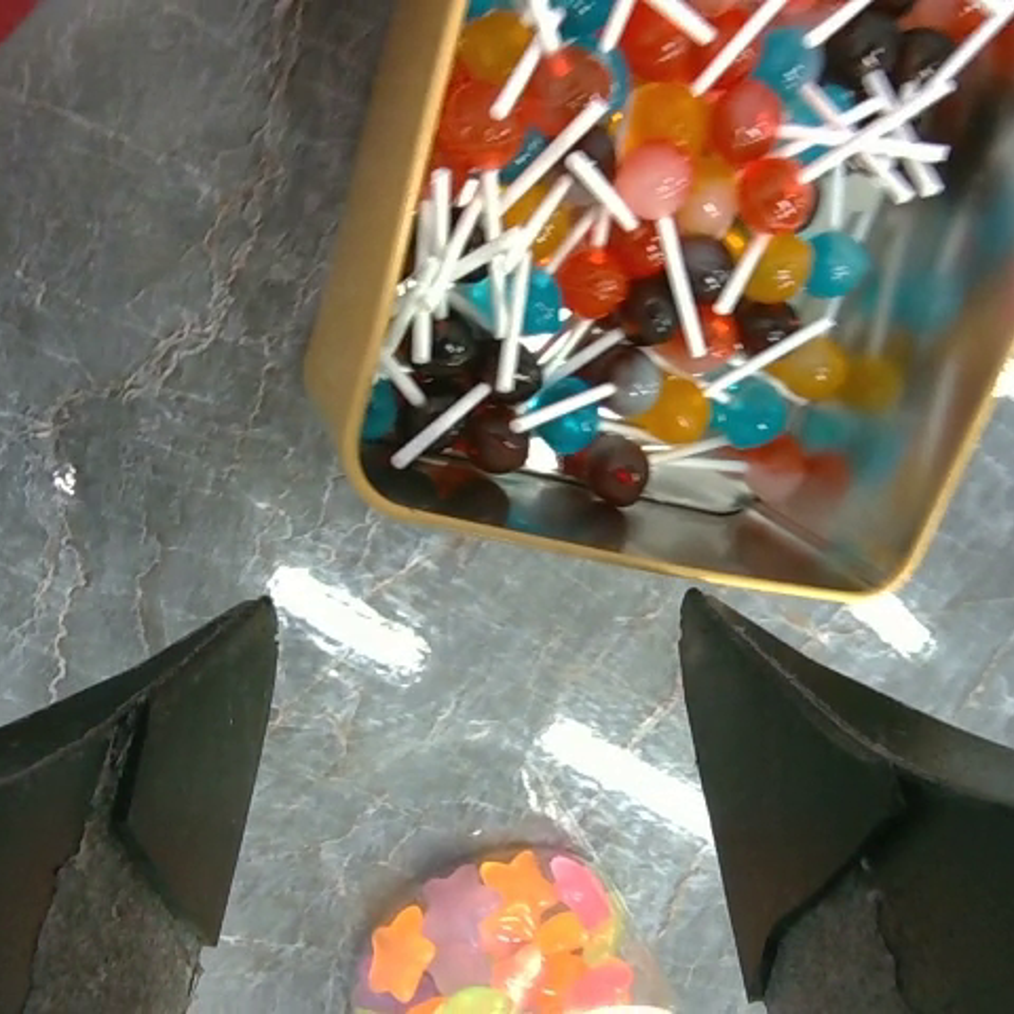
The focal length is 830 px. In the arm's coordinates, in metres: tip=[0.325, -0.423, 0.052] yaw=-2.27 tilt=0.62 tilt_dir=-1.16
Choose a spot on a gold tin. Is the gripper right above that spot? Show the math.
Gold tin: at (846, 550)
Spot straight below the gripper: (428, 543)
Error right in the picture ≈ 0.080 m
Error up in the picture ≈ 0.001 m
Picture right, in the arm's axes = (cos(yaw), sin(yaw)) = (cos(-2.27), sin(-2.27)) = (-0.644, -0.765)
Picture up, in the arm's axes = (-sin(yaw), cos(yaw)) = (0.765, -0.644)
Move = error right × picture right + error up × picture up = 0.080 × (-0.644, -0.765) + 0.001 × (0.765, -0.644) = (-0.051, -0.062) m
New position = tip + move = (0.325, -0.423) + (-0.051, -0.062) = (0.274, -0.485) m
Distance to move = √((-0.051)² + (-0.062)²) = 0.080 m
Lined up (within 0.02 m)? 0.080 ≥ 0.02, so no
